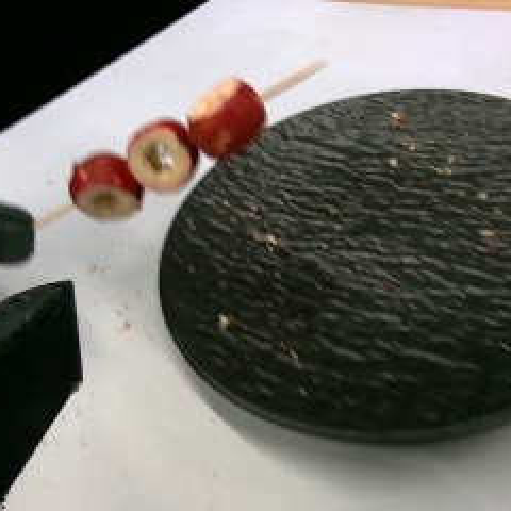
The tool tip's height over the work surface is 90mm.
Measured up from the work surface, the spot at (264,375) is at 19mm.
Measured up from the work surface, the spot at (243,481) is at 0mm.
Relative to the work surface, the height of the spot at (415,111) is 20mm.
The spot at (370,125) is 18mm above the work surface.
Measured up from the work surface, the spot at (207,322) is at 18mm.
